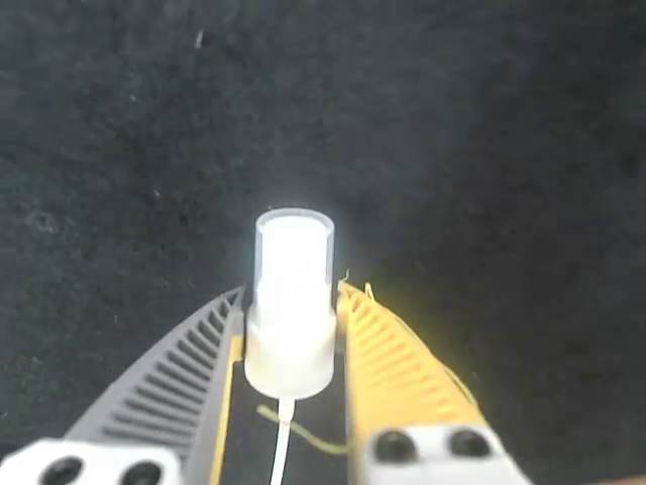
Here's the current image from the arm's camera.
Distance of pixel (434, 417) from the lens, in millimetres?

87

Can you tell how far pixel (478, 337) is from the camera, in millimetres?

152

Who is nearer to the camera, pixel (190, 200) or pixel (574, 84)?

pixel (574, 84)

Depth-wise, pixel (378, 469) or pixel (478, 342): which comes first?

pixel (378, 469)

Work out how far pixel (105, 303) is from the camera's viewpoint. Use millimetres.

152

